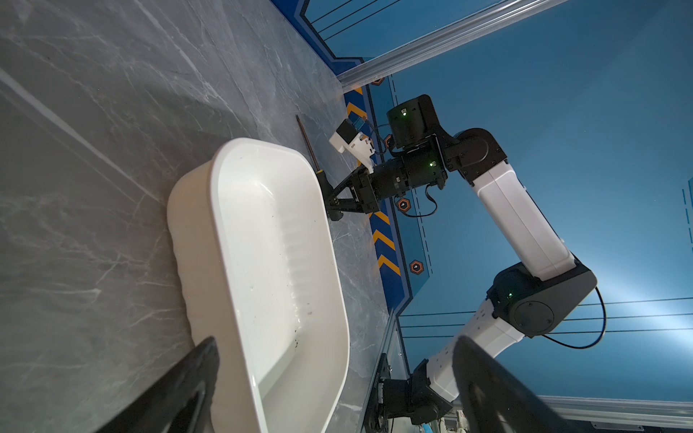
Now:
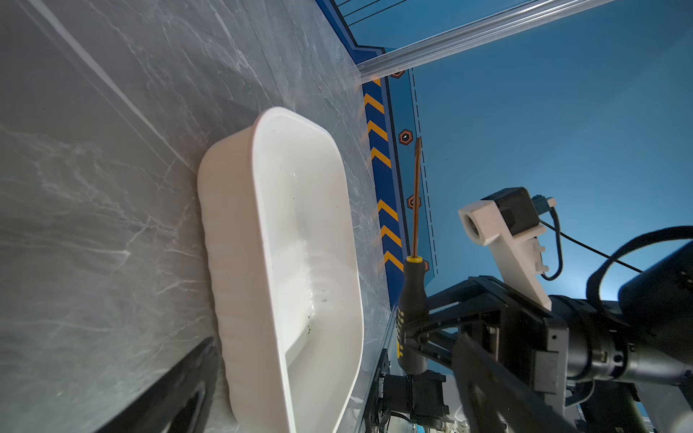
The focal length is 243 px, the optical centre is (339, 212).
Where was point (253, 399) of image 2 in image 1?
[231, 419]
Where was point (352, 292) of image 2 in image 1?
[336, 303]
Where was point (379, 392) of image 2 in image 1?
[379, 397]
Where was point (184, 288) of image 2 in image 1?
[158, 317]
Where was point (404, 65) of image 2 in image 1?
[383, 72]
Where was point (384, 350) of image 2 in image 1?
[383, 354]
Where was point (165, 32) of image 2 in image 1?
[128, 77]
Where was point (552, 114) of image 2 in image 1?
[529, 108]
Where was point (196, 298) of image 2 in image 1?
[172, 325]
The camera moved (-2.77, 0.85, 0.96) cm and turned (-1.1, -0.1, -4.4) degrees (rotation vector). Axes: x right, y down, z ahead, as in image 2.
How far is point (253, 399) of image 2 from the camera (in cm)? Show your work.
In image 1: (231, 419)
Lens distortion: small, but non-square pixels can throw off triangulation
Depth by eye ~ 16.3 cm
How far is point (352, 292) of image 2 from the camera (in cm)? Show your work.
In image 1: (336, 303)
Lens distortion: small
With the camera's turn undone = (336, 303) rotated by (1.1, 0.1, 4.4) degrees = (330, 297)
Disparity in x = 330 - 352 = -22 px
Pixels from centre = 330 - 339 = -9 px
Depth = (focal length * move right - pixels from centre * move ahead) / disparity = (243 * (-2.77) - (-9) * 0.96) / (-22) = (-673.11 - (-8.64)) / (-22) = -664.47 / (-22) = 30.2 cm
